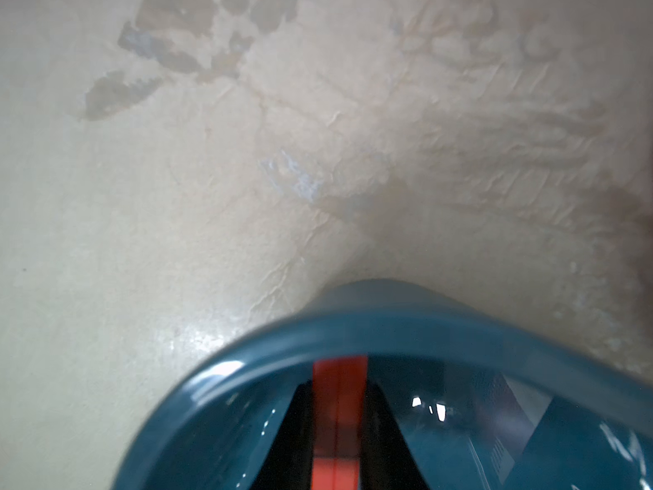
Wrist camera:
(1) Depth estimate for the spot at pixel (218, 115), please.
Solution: Roughly 10.7 cm.
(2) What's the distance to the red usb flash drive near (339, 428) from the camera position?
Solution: The depth is 9.0 cm.
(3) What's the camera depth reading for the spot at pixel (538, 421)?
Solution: 9.8 cm or so.
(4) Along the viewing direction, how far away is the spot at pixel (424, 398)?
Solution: 10.4 cm.
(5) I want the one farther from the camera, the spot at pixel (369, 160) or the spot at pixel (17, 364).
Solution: The spot at pixel (17, 364) is the farther one.
